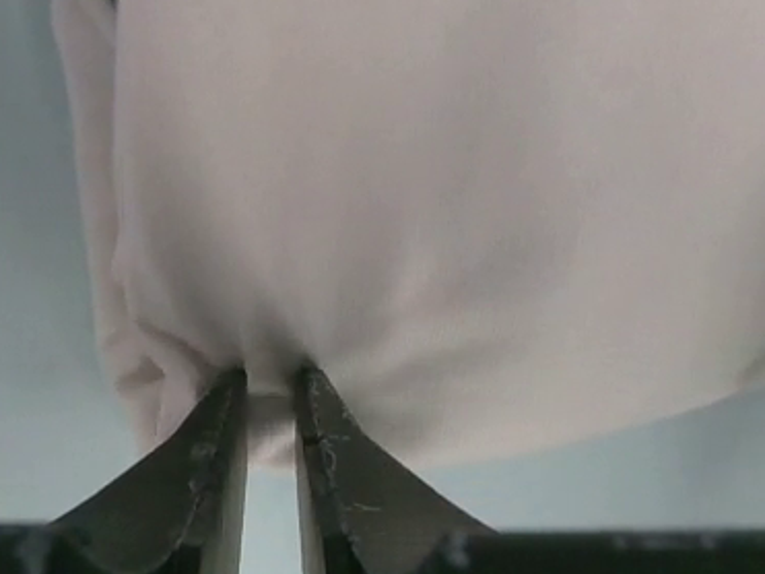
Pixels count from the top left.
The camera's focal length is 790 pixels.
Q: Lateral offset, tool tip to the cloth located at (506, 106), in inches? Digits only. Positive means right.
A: 1.7
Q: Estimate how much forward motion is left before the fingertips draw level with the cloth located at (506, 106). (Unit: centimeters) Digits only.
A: 3.9
